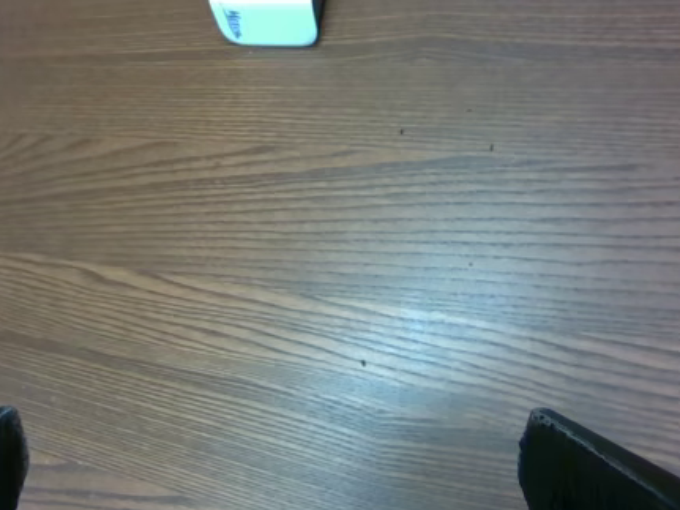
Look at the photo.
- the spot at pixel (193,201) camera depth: 0.428 meters
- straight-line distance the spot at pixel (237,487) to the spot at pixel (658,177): 0.365 meters
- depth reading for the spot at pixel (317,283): 0.395 meters
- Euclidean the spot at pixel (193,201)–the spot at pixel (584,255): 0.299 meters
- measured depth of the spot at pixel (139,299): 0.416 meters
